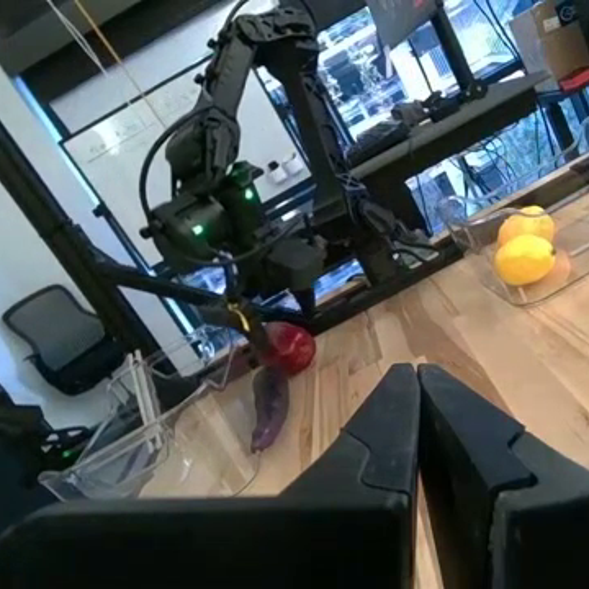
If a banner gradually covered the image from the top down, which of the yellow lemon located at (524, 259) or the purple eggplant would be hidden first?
The yellow lemon

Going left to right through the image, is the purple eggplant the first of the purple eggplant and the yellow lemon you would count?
Yes

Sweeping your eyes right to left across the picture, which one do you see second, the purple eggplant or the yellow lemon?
The purple eggplant

